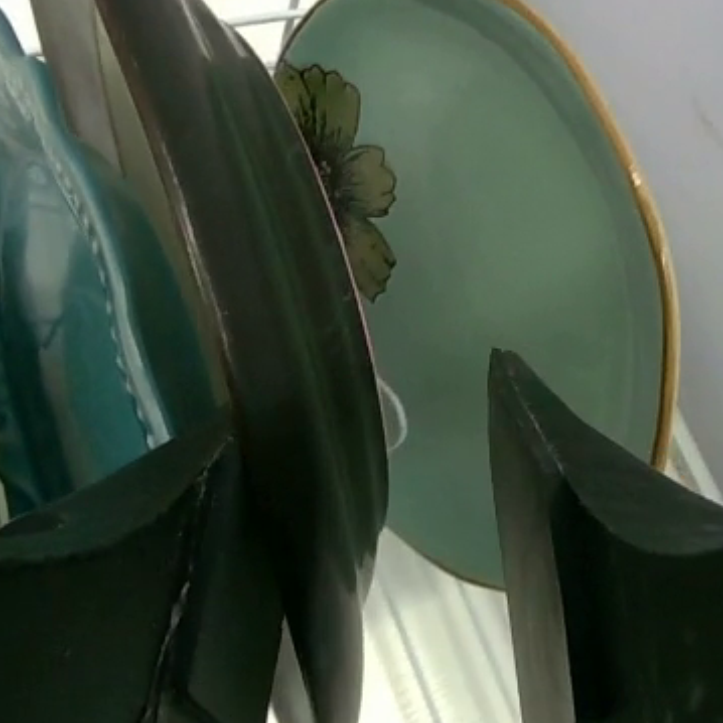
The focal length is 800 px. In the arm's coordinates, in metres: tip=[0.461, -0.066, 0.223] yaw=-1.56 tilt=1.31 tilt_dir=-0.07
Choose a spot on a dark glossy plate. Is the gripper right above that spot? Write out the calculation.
Dark glossy plate: pixel (242, 194)
Going straight down, the gripper lands at: (264, 511)
Error right in the image: about -0.034 m
Error up in the image: about 0.010 m
Image right, in the arm's axes = (cos(yaw), sin(yaw)) = (cos(-1.56), sin(-1.56)) = (0.011, -1.000)
Image up, in the arm's axes = (-sin(yaw), cos(yaw)) = (1.000, 0.011)
Move = error right * image right + error up * image up = -0.034 * (0.011, -1.000) + 0.010 * (1.000, 0.011) = (0.010, 0.034) m
New position = tip + move = (0.461, -0.066) + (0.010, 0.034) = (0.471, -0.032) m
Length of the move = sqrt(0.010^2 + 0.034^2) = 0.035 m
Lined up (within 0.02 m)? 0.035 >= 0.02, so no
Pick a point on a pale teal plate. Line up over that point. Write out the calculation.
Pale teal plate: pixel (492, 204)
Going straight down, the gripper lands at: (264, 511)
Error right in the image: about 0.042 m
Error up in the image: about 0.071 m
Image right, in the arm's axes = (cos(yaw), sin(yaw)) = (cos(-1.56), sin(-1.56)) = (0.011, -1.000)
Image up, in the arm's axes = (-sin(yaw), cos(yaw)) = (1.000, 0.011)
Move = error right * image right + error up * image up = 0.042 * (0.011, -1.000) + 0.071 * (1.000, 0.011) = (0.071, -0.041) m
New position = tip + move = (0.461, -0.066) + (0.071, -0.041) = (0.532, -0.107) m
Length of the move = sqrt(0.071^2 + (-0.041)^2) = 0.082 m
Lined up before moving (within 0.02 m)? 0.082 >= 0.02, so no
